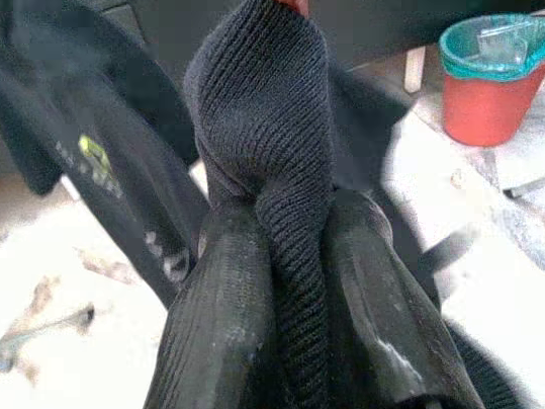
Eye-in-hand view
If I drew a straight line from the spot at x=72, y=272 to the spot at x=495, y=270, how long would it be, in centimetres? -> My estimate is 97.0 cm.
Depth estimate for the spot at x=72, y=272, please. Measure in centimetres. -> 101.7 cm.
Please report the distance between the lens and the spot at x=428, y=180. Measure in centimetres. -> Roughly 103.1 cm.
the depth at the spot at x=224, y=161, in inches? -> 3.1 in, roughly.
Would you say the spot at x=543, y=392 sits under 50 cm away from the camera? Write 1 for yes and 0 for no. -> 0
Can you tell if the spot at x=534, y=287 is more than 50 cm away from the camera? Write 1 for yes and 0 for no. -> 1
